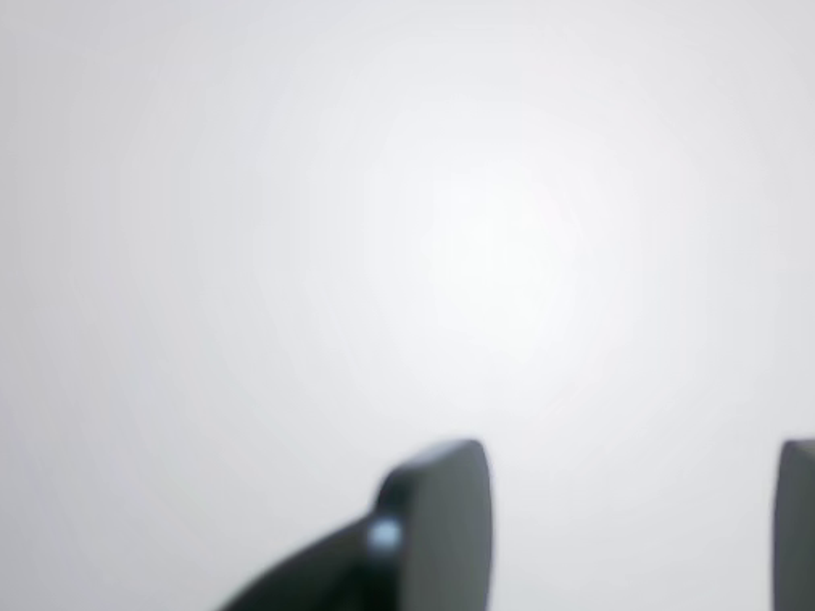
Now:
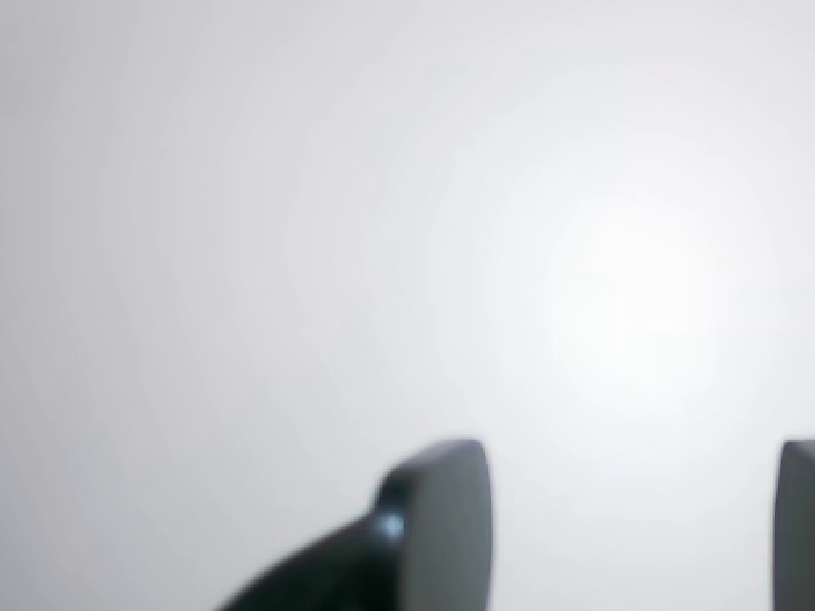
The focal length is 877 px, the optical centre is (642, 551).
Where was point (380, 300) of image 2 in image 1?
[18, 270]
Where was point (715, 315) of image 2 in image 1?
[445, 254]
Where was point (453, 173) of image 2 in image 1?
[102, 97]
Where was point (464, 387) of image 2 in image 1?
[133, 374]
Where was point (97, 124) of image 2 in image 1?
out of view
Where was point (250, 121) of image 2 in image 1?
out of view
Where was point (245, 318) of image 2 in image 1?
out of view
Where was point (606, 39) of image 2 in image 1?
out of view
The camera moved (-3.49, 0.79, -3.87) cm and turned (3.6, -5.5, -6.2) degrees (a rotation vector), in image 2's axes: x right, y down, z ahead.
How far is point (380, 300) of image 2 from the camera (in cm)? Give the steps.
Match in image 1: (18, 270)
Lens distortion: small
Corrected for the turn = (18, 270) rotated by (-3.6, 5.5, 6.2) degrees = (175, 288)
Disparity in x = 175 - 380 = -205 px
Pixels from centre = 175 - 642 = -467 px
Depth = (focal length * move right - pixels from centre * move ahead) / disparity = (877 * (-3.49) - (-467) * (-3.87)) / (-205) = (-3060.73 - 1807.29) / (-205) = -4868.02 / (-205) = 23.7 cm
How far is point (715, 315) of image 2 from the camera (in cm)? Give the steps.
Match in image 1: (445, 254)
Lens distortion: small
Corrected for the turn = (445, 254) rotated by (-3.6, 5.5, 6.2) degrees = (564, 304)
Disparity in x = 564 - 715 = -151 px
Pixels from centre = 564 - 642 = -78 px
Depth = (focal length * move right - pixels from centre * move ahead) / disparity = (877 * (-3.49) - (-78) * (-3.87)) / (-151) = (-3060.73 - 301.86) / (-151) = -3362.59 / (-151) = 22.3 cm
